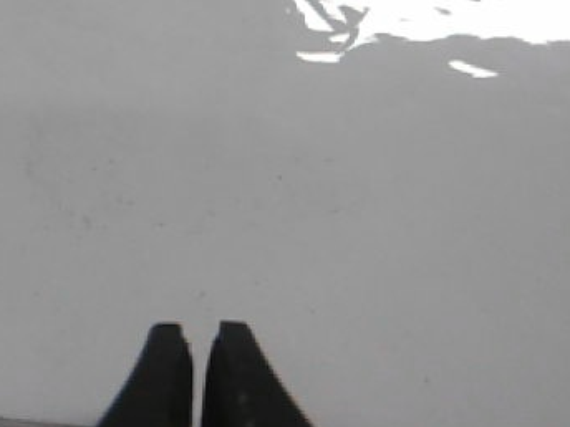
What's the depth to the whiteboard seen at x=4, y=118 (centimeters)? 15.6 cm.
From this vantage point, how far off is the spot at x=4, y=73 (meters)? 0.157 m.
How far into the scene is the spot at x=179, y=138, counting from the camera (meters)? 0.160 m or so.
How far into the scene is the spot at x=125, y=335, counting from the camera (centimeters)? Roughly 15.3 cm.
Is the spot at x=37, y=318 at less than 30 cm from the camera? yes
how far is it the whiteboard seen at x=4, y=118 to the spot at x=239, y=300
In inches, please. roughly 2.3 in
